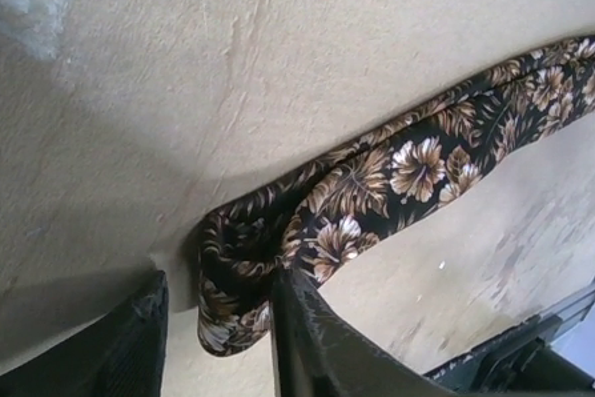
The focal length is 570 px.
**The fabric at (374,185) within 100 millimeters of the fingers' ends?
[1] No
[2] Yes**
[2] Yes

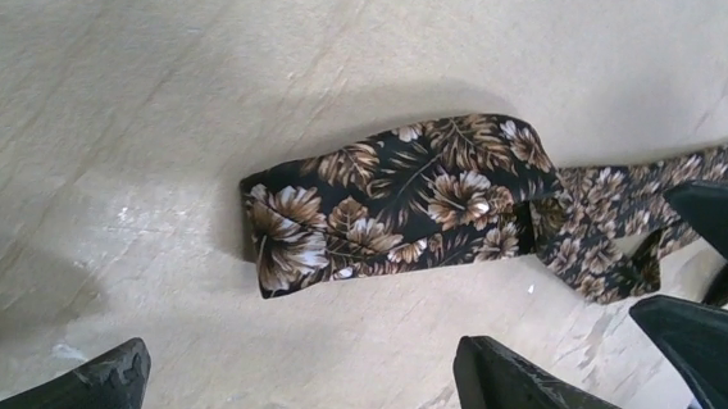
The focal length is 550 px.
**The fabric at (444,192) within 90 millimeters of the fingers' ends?
[1] Yes
[2] No**
[1] Yes

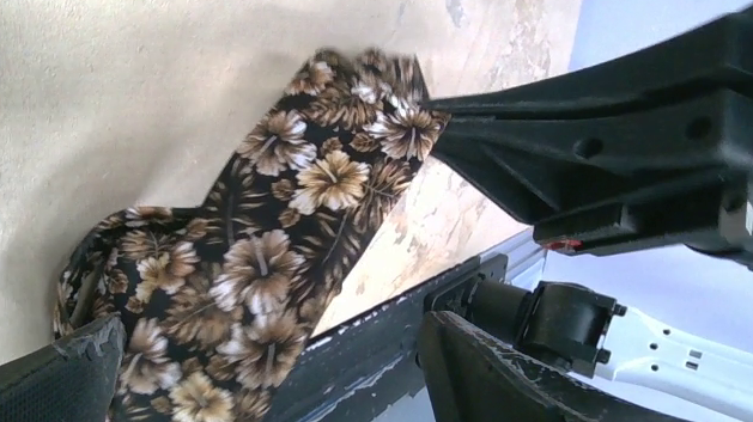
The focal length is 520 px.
**The fabric at (220,271) within 30 millimeters of the fingers' ends?
[1] No
[2] Yes**
[1] No

